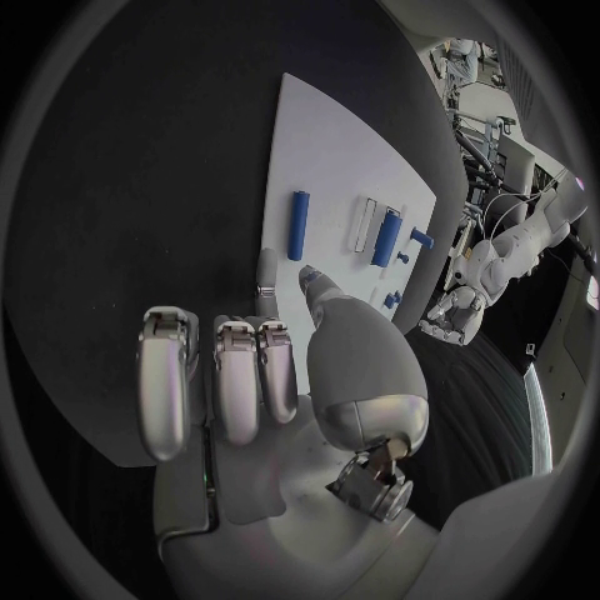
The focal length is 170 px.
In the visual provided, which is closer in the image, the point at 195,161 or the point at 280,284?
the point at 195,161

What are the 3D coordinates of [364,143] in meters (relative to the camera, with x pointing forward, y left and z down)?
(0.144, -0.074, -0.137)

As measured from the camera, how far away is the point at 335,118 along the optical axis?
11.9 centimetres

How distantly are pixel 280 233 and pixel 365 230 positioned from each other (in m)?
0.109

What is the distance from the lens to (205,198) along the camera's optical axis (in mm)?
106

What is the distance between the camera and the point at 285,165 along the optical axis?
0.122 metres

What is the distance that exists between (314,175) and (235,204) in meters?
0.074

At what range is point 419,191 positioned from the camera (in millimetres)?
231

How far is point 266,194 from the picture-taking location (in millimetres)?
126

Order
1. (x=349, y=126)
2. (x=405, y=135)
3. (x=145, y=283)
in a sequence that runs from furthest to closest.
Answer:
(x=405, y=135), (x=349, y=126), (x=145, y=283)

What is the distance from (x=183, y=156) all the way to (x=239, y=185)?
4.6 centimetres

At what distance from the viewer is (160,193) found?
86 millimetres

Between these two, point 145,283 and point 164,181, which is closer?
point 164,181

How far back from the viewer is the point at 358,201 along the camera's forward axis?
175 millimetres

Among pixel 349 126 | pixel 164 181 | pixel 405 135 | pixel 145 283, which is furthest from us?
pixel 405 135

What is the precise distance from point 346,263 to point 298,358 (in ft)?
0.428

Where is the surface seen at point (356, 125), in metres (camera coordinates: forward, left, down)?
(0.131, -0.063, -0.144)

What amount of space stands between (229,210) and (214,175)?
0.025 metres

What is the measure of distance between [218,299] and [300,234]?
0.090 m

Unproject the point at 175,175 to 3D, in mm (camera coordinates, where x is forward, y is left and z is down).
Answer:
(87, 84, -70)

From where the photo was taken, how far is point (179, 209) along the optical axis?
0.325ft

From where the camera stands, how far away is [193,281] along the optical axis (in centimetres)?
12.9
